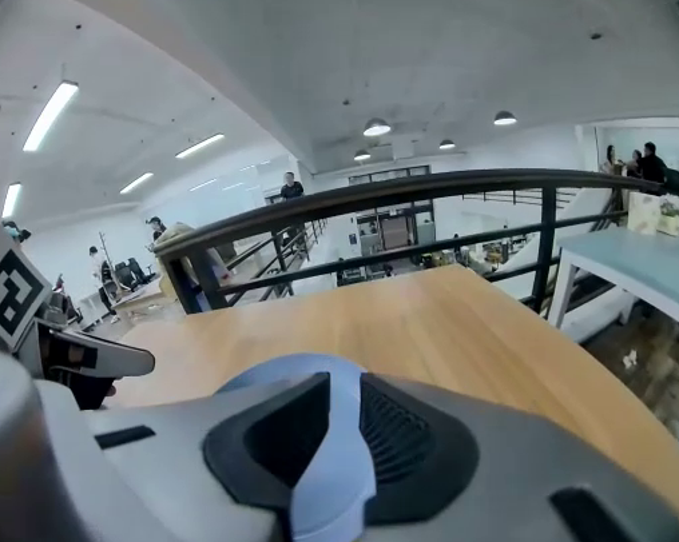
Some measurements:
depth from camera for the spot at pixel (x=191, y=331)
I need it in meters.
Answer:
Roughly 0.470 meters
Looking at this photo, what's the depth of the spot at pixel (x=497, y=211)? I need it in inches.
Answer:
Roughly 190.7 inches
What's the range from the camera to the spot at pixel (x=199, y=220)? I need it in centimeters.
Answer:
Roughly 440.8 centimeters
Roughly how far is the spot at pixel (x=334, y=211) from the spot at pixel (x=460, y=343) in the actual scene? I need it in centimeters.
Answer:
Roughly 46.1 centimeters
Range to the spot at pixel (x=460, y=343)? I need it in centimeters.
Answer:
Roughly 26.7 centimeters
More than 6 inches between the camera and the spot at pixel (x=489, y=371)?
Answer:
Yes
